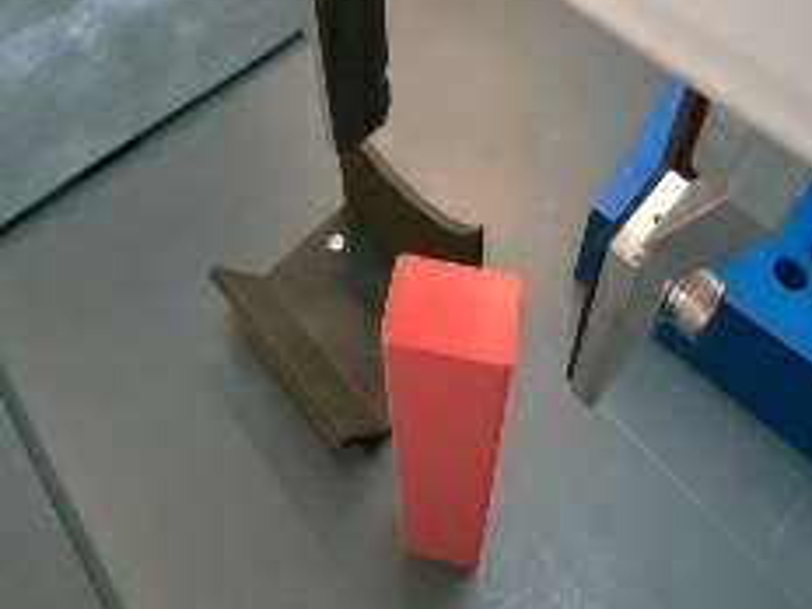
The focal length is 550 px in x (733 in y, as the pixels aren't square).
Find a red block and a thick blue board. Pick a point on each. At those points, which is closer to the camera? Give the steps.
Red block: at (449, 330), depth ≈ 16.4 cm
Thick blue board: at (803, 330), depth ≈ 28.5 cm
Compare the depths: 16.4 < 28.5
Answer: red block
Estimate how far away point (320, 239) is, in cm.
36.9
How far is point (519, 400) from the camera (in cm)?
32.5
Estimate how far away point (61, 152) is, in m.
0.391
